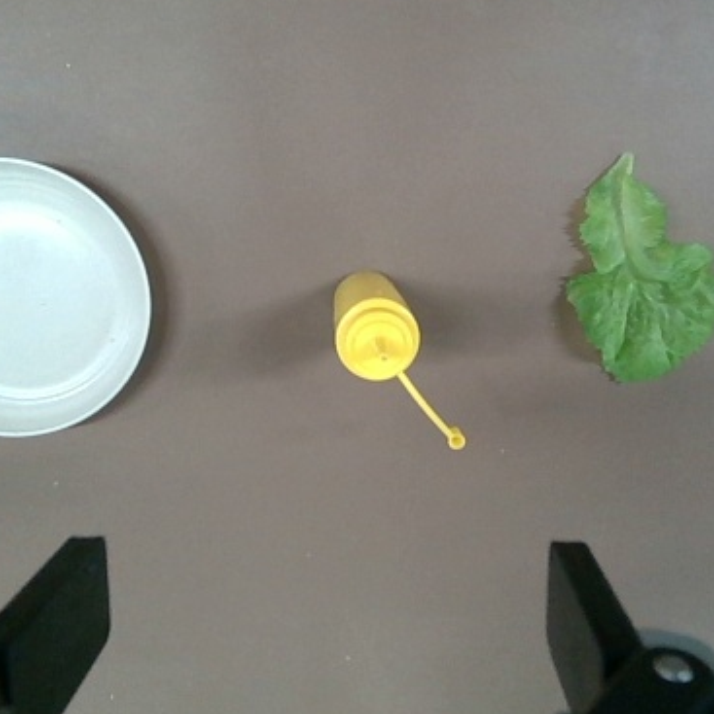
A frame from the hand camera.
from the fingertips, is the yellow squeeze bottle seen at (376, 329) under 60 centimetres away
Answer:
yes
